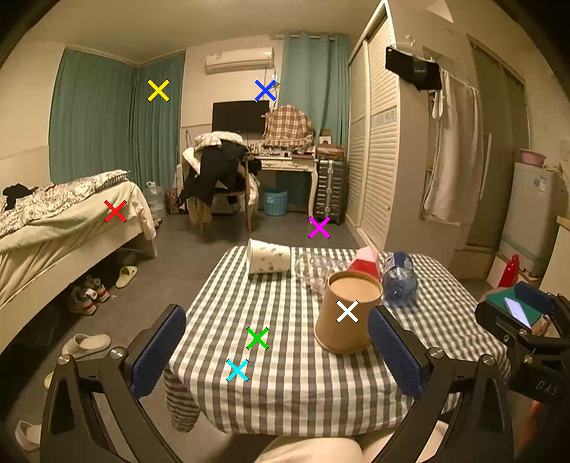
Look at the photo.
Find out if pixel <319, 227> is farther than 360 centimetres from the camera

no

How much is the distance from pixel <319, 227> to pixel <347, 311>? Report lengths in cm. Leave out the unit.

206.2

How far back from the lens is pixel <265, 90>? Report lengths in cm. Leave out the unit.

219.9

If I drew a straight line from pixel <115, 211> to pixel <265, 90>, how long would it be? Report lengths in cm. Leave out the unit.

221.8

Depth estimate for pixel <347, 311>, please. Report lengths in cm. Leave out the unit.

23.0

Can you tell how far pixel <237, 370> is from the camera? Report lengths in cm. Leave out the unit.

22.6

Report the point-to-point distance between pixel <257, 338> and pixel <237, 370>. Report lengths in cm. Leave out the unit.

6.0

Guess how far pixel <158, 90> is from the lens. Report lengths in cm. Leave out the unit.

229.0

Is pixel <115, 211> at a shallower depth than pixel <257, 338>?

no

